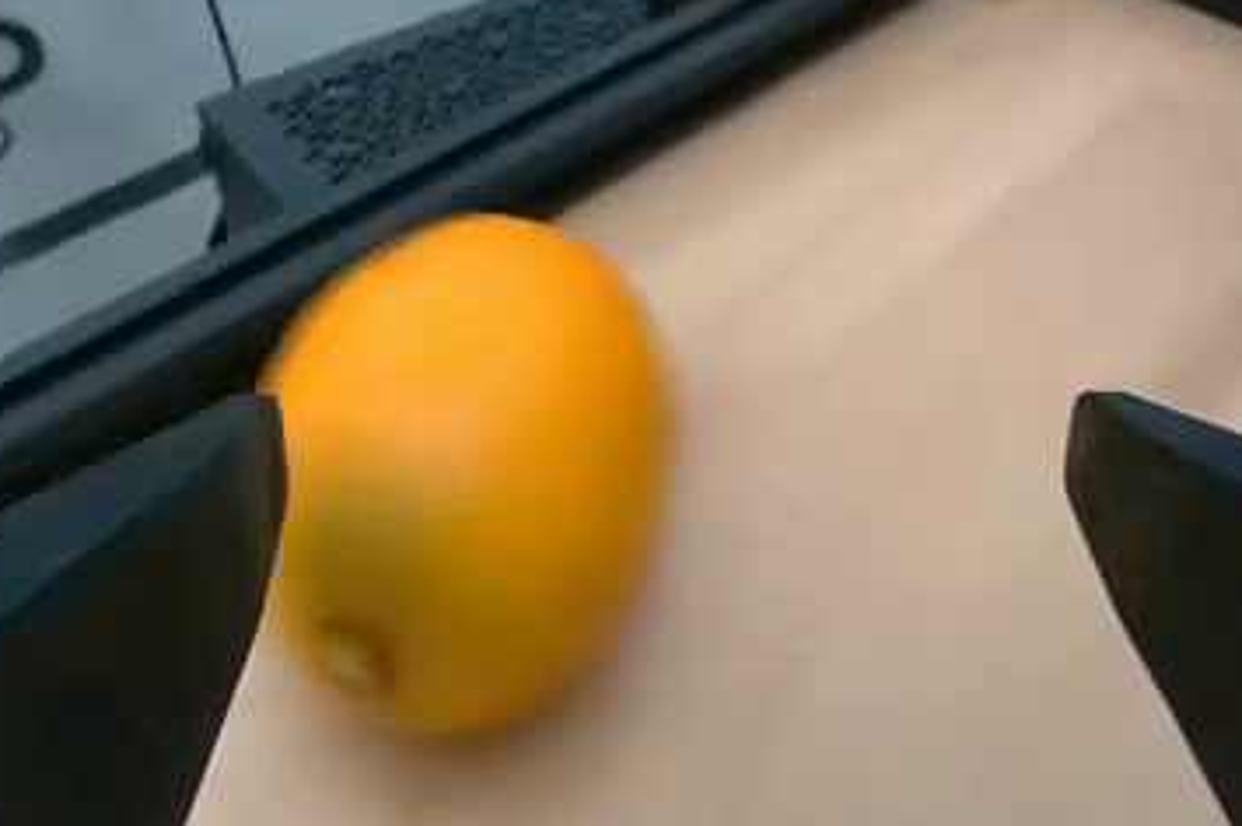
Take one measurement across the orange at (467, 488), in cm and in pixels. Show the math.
Real size ≈ 6.8 cm
Opposite edges: (459, 219), (476, 729)
Size in pixels = √((476 − 459)² + (729 − 219)²) = 510 px
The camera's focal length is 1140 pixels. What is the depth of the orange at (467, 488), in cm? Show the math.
Distance from the camera = focal length × real size / size in pixels = 1140 × 6.8 / 510 = 15.2 cm
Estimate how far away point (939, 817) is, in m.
0.152
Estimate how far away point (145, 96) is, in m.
1.817
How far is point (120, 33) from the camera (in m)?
1.959
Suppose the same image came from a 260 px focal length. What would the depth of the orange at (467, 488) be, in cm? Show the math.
Distance from the camera = focal length × real size / size in pixels = 260 × 6.8 / 510 = 3.5 cm
